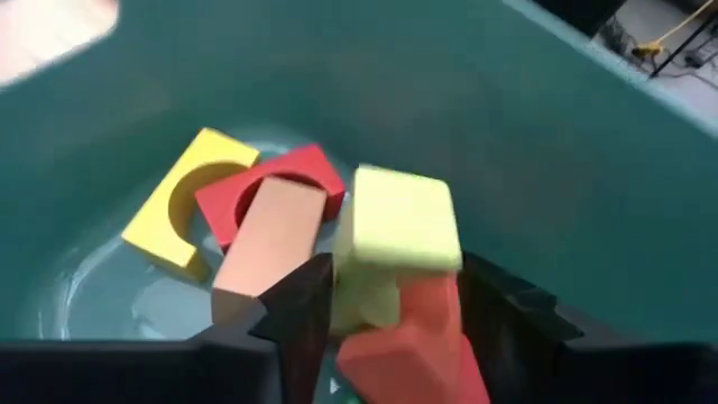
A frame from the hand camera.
(1) Tell me the horizontal and vertical moves to align the end effector with the red arch at (298, 178). Round it.
Solution: 0.04 m left; 0.01 m up
(2) Which way, and how far, should the hand shift sideways to be centered on the yellow arch at (184, 208)? Round it.
Solution: 0.09 m left
(3) The tan block at (264, 242) - right of the hand or not?
Solution: nope
(4) fingertips to the tan block at (264, 242), forward component along the approach axis only? Round it.
Solution: around 0.03 m
(5) How should the TCP move, along its own three axes, to reach the red block at (421, 336)? Round it.
Solution: 0.01 m right; 0.02 m down; 0.01 m back
(6) What is the distance between the camera and the pale yellow block at (392, 229)? Round it.
Solution: around 0.10 m
